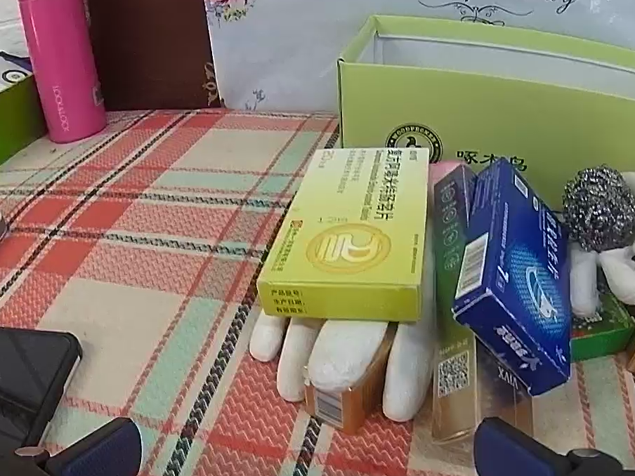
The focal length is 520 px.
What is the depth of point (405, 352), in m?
0.205
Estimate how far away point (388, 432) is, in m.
0.212
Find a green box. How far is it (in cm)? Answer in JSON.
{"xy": [560, 106], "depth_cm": 27.0}
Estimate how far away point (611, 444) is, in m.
0.193
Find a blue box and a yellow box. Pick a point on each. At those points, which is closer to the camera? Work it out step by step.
Blue box: at (514, 283), depth ~ 18.6 cm
Yellow box: at (346, 252), depth ~ 21.7 cm
Depths: 18.6 < 21.7
Answer: blue box
